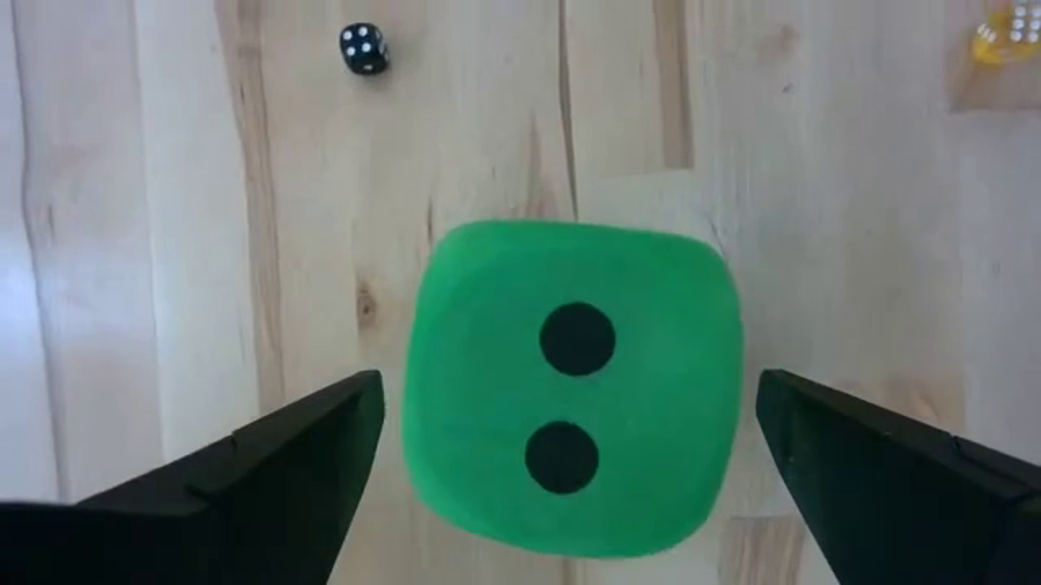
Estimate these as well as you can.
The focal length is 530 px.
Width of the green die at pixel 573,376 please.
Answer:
0.076 m.
